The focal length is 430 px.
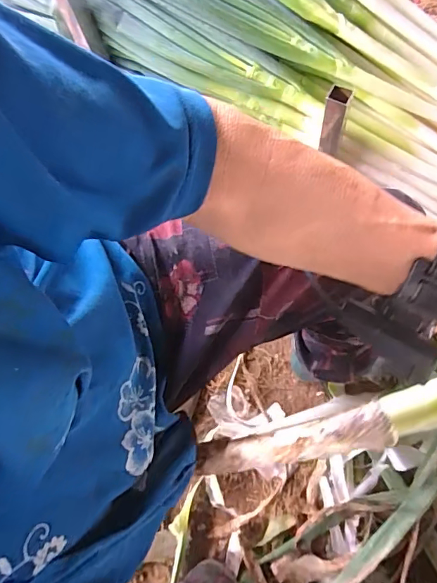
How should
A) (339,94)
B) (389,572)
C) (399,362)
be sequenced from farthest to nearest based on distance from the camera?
(389,572) → (339,94) → (399,362)

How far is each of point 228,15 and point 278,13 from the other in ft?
0.215

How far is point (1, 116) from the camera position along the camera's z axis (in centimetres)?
15.9

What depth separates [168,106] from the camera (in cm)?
22.7

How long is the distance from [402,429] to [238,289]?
0.167 metres

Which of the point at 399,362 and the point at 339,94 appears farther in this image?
the point at 339,94

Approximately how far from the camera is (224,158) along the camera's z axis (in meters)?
0.247

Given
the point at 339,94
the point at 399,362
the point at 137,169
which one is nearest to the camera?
the point at 137,169

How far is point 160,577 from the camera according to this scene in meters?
0.757

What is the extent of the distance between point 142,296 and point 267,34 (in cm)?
35.6

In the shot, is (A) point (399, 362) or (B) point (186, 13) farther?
(B) point (186, 13)

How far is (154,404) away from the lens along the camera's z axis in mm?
391

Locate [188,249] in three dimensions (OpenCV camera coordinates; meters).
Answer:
(-0.025, -0.042, 0.390)

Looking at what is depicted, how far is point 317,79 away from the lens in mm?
510

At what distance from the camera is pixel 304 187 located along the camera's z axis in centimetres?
24.7

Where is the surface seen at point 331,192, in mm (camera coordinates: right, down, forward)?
(69, -62, 248)

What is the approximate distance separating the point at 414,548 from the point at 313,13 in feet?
2.478

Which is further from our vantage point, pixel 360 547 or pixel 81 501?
pixel 360 547

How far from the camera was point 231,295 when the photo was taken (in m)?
0.388

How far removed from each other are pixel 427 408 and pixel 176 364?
0.208 metres

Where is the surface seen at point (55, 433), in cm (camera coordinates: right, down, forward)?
(-8.4, 6.9, 26.4)

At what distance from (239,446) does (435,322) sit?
0.664 ft

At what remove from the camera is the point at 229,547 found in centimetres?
74.8
